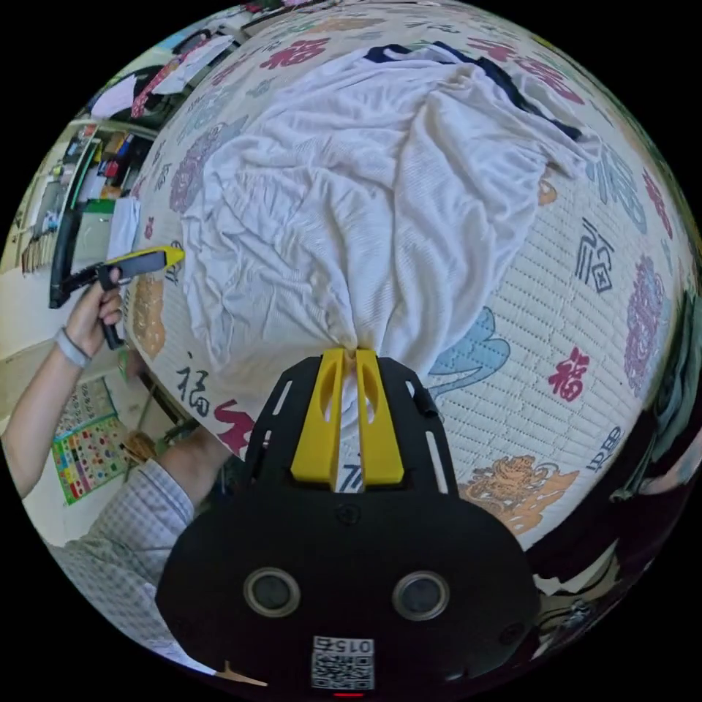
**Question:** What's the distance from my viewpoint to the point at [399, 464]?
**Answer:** Approx. 0.062 m

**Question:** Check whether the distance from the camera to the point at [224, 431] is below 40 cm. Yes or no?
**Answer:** Yes

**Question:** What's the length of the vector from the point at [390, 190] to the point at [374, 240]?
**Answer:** Approx. 0.041 m

